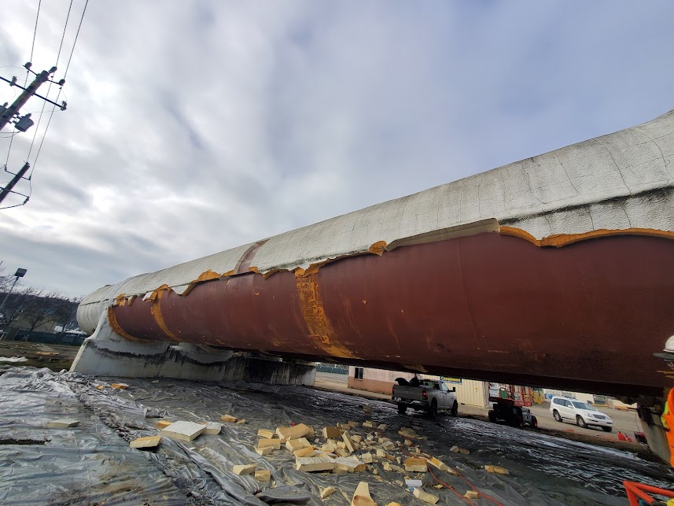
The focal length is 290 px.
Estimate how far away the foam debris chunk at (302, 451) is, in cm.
398.0
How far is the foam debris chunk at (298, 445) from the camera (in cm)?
425.0
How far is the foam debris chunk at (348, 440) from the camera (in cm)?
469.7
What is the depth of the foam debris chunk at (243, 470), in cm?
332.9
